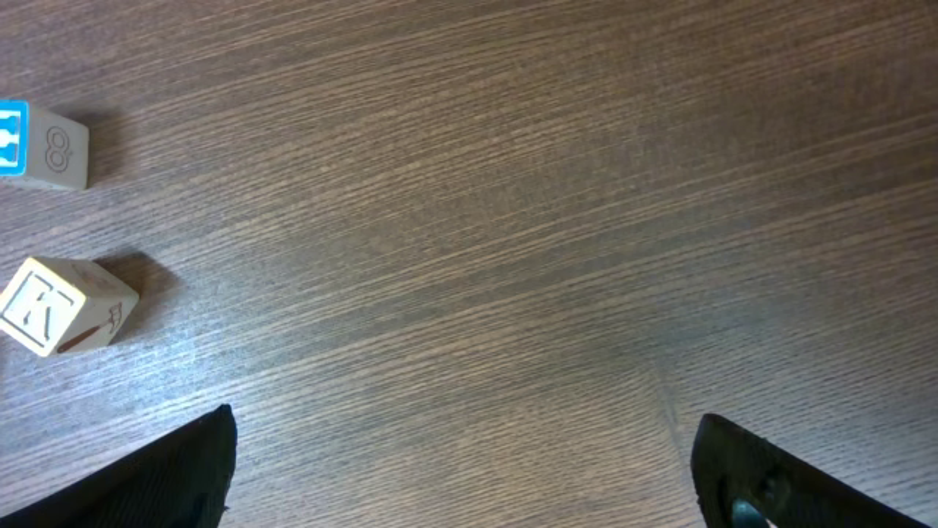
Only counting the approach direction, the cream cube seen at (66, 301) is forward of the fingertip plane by 89 mm.
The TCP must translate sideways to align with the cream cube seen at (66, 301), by 157 mm left.
